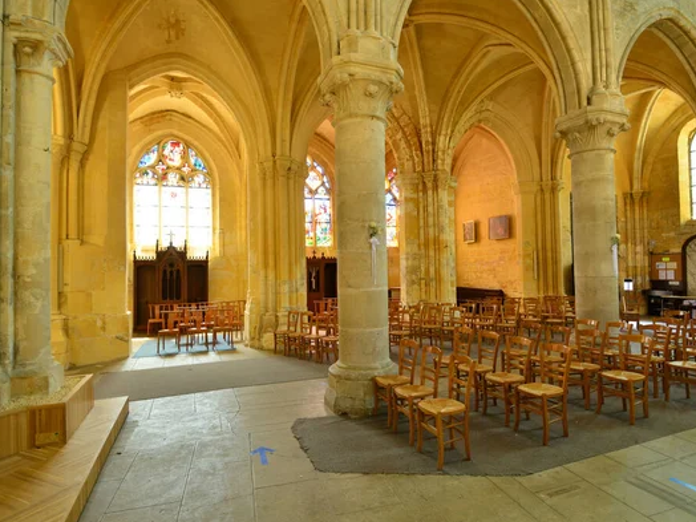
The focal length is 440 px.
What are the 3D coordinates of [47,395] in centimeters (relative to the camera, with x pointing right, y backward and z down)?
(-283, -422, 126)

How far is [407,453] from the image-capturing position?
159 inches

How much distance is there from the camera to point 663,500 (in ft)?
10.3

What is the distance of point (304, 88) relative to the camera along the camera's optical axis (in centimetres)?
1105

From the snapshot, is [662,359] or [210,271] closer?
[662,359]

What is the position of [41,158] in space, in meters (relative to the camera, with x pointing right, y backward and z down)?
(-2.98, -4.37, -1.00)

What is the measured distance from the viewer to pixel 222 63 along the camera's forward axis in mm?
11067

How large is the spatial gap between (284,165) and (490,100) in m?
7.59

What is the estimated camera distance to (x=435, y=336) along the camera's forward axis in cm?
1073

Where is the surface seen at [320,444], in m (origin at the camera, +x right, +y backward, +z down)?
(-0.26, -4.32, 1.78)

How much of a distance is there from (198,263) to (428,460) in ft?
47.0

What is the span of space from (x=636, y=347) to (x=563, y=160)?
958cm

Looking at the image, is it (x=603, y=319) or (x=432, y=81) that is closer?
(x=603, y=319)

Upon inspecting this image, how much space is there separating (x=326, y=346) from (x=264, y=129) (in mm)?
5580

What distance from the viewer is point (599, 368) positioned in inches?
203

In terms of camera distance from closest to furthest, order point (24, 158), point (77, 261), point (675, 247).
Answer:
point (24, 158) → point (77, 261) → point (675, 247)

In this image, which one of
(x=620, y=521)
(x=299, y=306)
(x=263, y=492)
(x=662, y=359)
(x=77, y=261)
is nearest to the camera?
(x=620, y=521)

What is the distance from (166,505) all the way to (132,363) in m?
6.52

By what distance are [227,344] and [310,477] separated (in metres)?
7.76

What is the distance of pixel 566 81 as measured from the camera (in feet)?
26.5

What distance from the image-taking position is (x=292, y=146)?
1125 centimetres

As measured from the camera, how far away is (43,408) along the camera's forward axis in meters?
3.96
